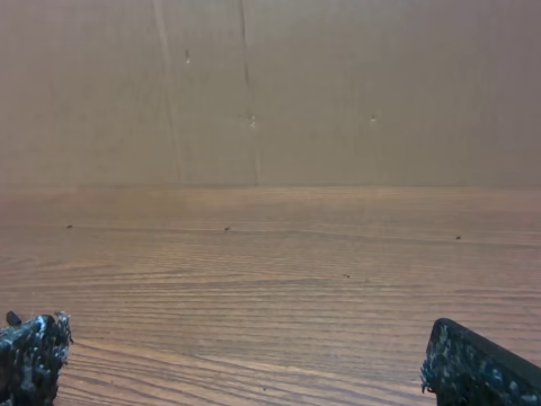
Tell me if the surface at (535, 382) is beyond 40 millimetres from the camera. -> yes
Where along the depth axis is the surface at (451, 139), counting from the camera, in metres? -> 0.56 metres
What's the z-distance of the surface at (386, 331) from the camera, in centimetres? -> 33 centimetres
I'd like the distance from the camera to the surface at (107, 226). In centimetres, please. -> 56 centimetres
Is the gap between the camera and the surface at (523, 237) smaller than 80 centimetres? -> yes
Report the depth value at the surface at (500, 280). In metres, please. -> 0.38 metres
